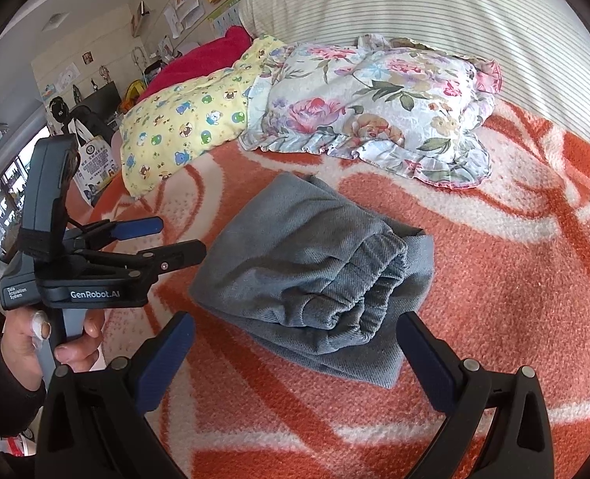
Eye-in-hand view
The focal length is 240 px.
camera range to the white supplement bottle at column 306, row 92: no white supplement bottle in this image
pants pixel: column 309, row 266
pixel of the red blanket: column 204, row 63
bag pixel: column 96, row 161
